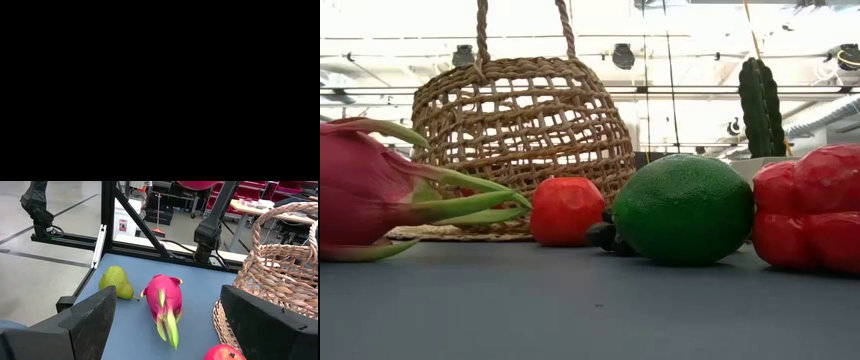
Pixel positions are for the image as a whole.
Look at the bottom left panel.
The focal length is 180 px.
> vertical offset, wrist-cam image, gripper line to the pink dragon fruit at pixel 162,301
14.9 cm down.
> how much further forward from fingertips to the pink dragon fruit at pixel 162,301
About 21.6 cm along the axis.
